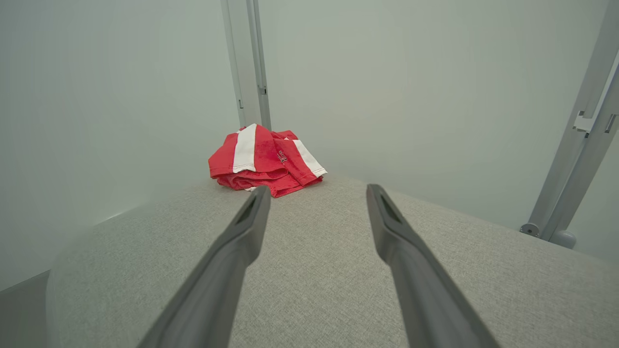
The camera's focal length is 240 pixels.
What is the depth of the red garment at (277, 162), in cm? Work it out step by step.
True span: about 22.6 cm
Endpoints: (216, 151), (325, 172)
Span in pixels = sqrt((325 - 216)^2 + (172 - 151)^2) = 111 px
Depth = focal length * true span / span in pixels = 240 * 22.6 / 111 = 48.9 cm
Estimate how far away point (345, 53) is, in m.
0.73
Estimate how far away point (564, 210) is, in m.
0.49
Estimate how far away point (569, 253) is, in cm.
29.2
